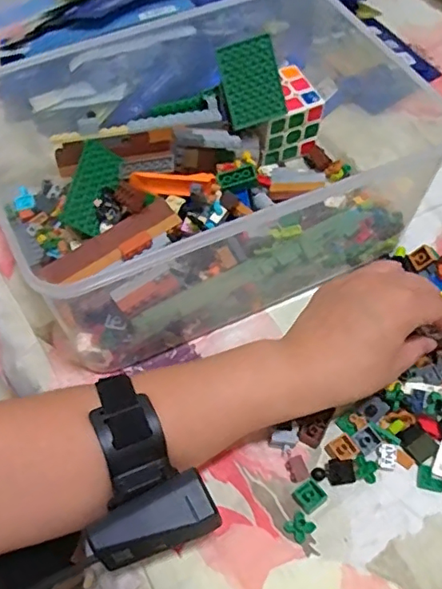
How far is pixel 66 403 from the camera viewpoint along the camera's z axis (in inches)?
12.63

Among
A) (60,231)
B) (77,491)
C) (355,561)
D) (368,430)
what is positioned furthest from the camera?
(60,231)

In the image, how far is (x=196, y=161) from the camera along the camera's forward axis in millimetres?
503

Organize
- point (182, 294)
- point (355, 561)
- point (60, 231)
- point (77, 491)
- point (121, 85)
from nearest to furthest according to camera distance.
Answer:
point (77, 491)
point (355, 561)
point (182, 294)
point (60, 231)
point (121, 85)

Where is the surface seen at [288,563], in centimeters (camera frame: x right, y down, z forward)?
(4.2, 16.7, 32.7)

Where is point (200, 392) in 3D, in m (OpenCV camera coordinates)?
(-0.013, 0.060, 0.331)

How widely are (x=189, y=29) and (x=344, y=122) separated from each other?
17.3 centimetres

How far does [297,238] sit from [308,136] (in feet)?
0.43

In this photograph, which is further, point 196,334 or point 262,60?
point 262,60

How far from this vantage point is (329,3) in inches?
19.38

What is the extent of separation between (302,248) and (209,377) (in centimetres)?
15.3

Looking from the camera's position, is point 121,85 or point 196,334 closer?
point 196,334

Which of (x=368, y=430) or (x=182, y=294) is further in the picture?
(x=182, y=294)

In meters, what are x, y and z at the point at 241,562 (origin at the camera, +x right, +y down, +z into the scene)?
(0.013, 0.166, 0.327)

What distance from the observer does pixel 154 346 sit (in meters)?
0.42

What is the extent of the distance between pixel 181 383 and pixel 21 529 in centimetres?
12.1

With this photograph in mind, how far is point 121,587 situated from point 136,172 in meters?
0.32

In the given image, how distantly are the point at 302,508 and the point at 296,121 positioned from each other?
0.34m

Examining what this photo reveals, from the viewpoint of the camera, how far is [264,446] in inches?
14.60

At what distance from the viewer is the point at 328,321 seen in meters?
0.35

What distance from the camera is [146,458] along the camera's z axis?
12.28 inches

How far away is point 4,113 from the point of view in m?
0.58

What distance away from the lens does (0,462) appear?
294 mm
